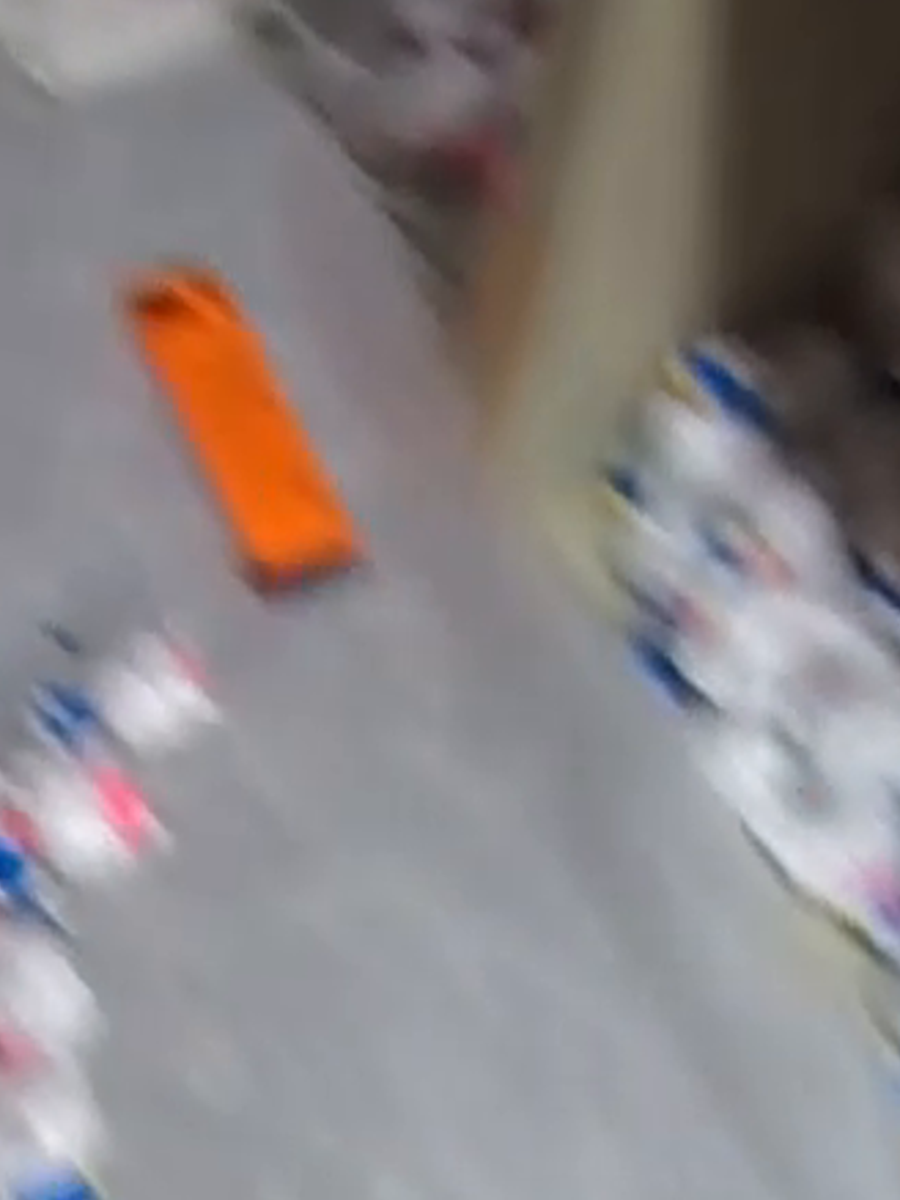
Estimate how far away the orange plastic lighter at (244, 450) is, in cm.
43.4
